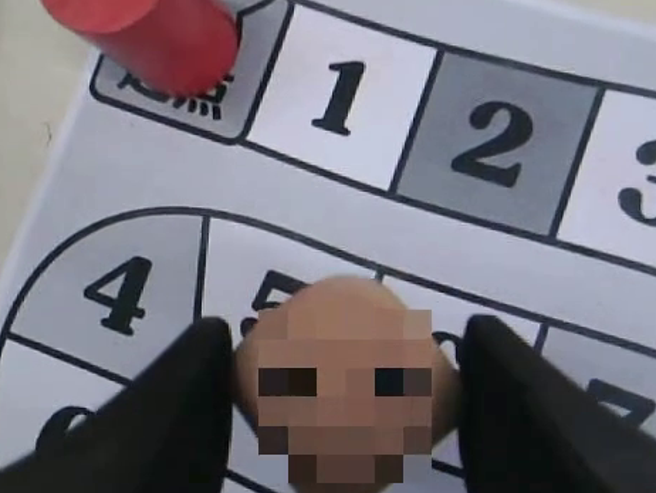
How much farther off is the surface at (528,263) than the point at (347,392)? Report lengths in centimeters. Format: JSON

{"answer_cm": 9.8}

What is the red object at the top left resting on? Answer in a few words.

The numbered board

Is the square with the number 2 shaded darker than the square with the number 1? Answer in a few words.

Yes, it is darker.

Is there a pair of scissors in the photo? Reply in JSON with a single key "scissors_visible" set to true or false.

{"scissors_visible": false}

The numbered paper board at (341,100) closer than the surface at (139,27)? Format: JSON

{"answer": false}

